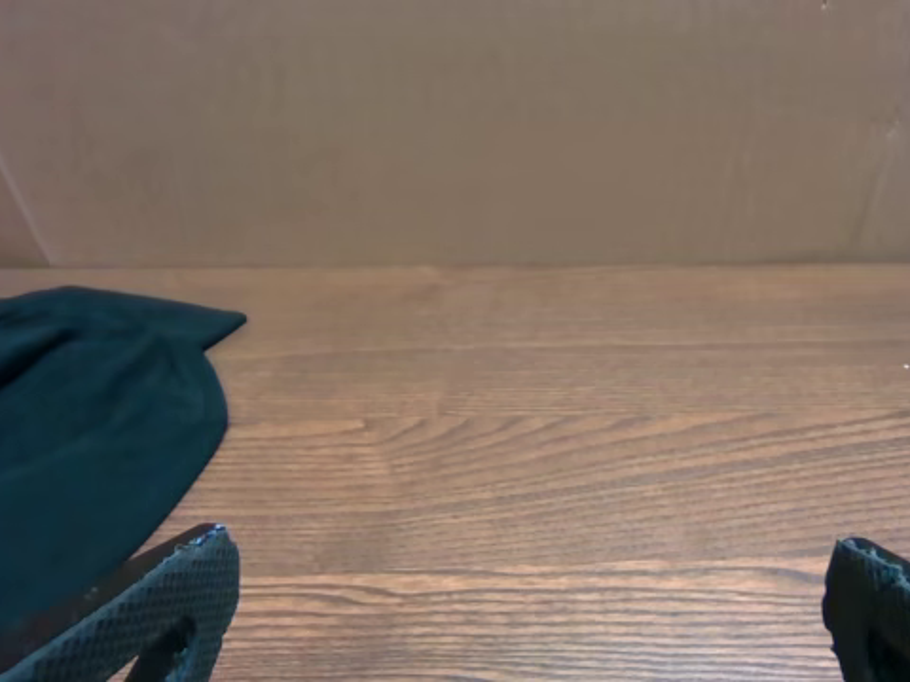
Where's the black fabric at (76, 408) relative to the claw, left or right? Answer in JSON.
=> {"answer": "left"}
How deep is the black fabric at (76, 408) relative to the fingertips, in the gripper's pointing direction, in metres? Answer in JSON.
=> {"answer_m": 0.247}
